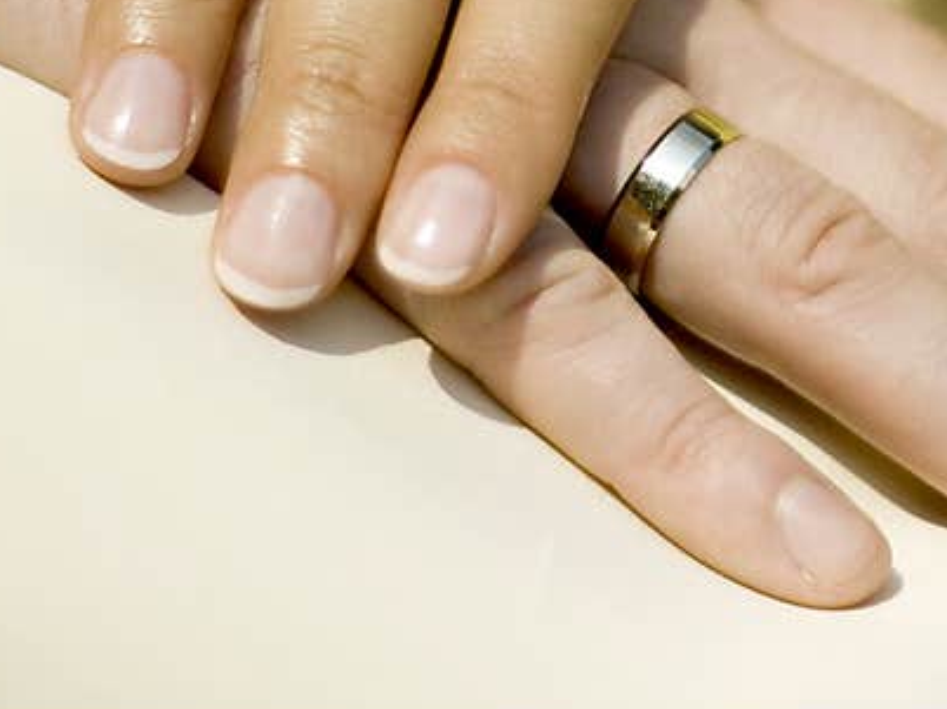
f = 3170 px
Seen from the camera, the silver wedding ring at (658, 191) lies at a depth of 38.4 centimeters.
The camera sees the spot at (389, 5) at a depth of 36.9 centimeters.
From where the picture was taken, the spot at (55, 45) is about 37.5 centimeters away.
Relative to the camera, the spot at (590, 566) sits at a depth of 35.1 centimeters.
The image puts the spot at (295, 615) at a depth of 33.1 centimeters.
The distance of the silver wedding ring at (658, 191) from the spot at (590, 566) is about 5.3 centimeters.
